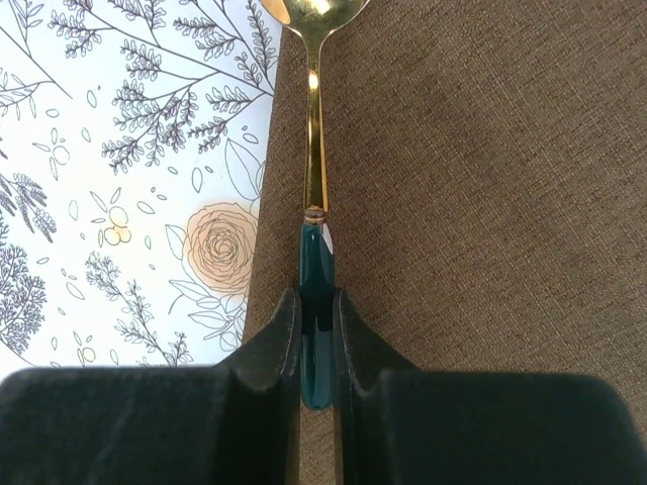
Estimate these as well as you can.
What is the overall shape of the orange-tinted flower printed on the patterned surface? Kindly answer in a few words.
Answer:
Roughly circular
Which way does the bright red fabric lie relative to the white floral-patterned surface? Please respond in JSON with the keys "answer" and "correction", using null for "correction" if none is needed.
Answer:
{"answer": "to the right", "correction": "The fabric is brown, not bright red."}
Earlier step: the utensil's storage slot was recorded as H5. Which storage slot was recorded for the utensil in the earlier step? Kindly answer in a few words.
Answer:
Slot H5
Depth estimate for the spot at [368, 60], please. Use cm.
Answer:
13.9 centimeters
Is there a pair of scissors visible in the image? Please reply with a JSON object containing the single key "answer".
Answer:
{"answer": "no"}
